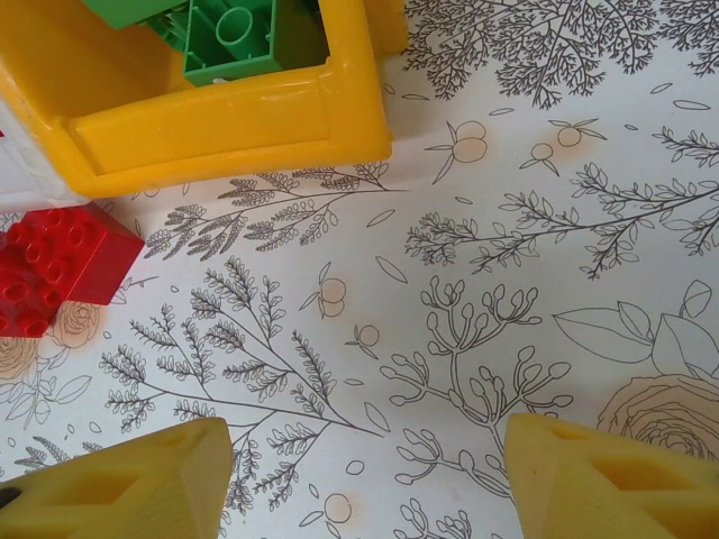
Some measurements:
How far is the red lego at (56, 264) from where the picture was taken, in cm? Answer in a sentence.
In this image, the depth of the red lego at (56, 264) is roughly 16.9 cm.

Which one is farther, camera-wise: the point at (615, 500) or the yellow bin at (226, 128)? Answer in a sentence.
Between the yellow bin at (226, 128) and the point at (615, 500), the one that lies farther from the camera is the yellow bin at (226, 128).

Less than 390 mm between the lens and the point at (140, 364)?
Yes.

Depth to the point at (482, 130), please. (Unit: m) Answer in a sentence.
The estimated depth of the point at (482, 130) from the camera is 0.146 m.

